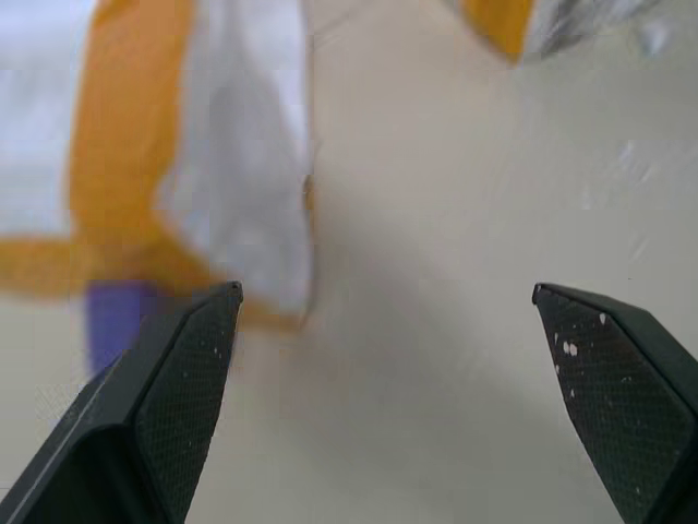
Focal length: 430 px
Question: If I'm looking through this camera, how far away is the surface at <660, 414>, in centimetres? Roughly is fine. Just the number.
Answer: 6

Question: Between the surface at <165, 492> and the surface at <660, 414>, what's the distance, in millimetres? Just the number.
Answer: 73

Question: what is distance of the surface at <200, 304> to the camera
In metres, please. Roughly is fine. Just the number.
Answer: 0.08

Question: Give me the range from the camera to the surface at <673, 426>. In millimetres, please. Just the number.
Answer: 60

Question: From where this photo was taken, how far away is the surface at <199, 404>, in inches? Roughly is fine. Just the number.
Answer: 3

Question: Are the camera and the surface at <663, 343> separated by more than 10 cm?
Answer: no

